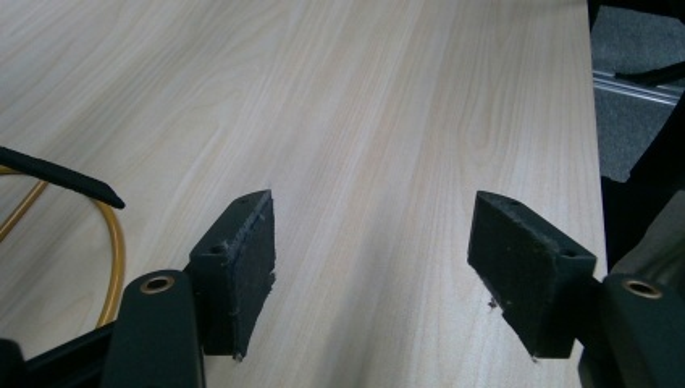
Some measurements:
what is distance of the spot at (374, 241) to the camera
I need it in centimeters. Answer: The spot at (374, 241) sits about 18.2 centimeters away.
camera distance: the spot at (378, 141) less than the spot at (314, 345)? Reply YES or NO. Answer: NO
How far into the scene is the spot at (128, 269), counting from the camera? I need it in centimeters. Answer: Close to 17.2 centimeters.
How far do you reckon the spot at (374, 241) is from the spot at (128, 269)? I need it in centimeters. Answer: Around 12.3 centimeters, point to point.
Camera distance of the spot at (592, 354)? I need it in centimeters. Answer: Close to 6.5 centimeters.
